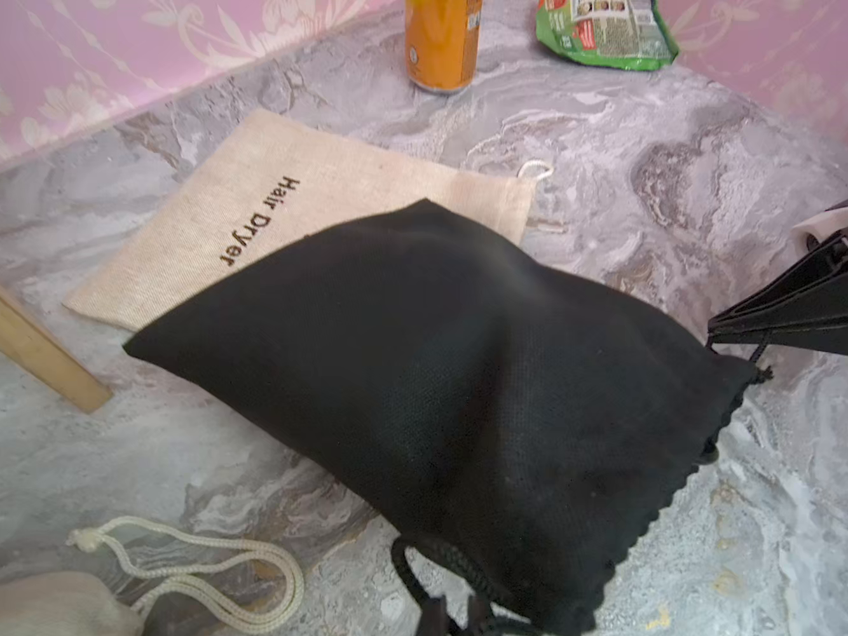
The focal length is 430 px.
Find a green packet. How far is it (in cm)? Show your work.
Pixel: (605, 33)
Opposite edges: (536, 35), (670, 35)
Apparent span = 670 − 536 = 134 px
True span ≈ 14.5 cm
Distance = focal length × true span / apparent span = 430 × 14.5 / 134 = 46.5 cm
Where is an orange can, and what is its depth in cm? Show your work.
Pixel: (427, 43)
Opposite edges: (405, 47), (477, 47)
Apparent span = 477 − 405 = 72 px
True span ≈ 6.2 cm
Distance = focal length × true span / apparent span = 430 × 6.2 / 72 = 37.0 cm
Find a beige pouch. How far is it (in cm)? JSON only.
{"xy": [287, 181], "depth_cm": 32.6}
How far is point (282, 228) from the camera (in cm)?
30.2
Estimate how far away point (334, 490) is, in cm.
22.0
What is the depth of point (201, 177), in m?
0.32
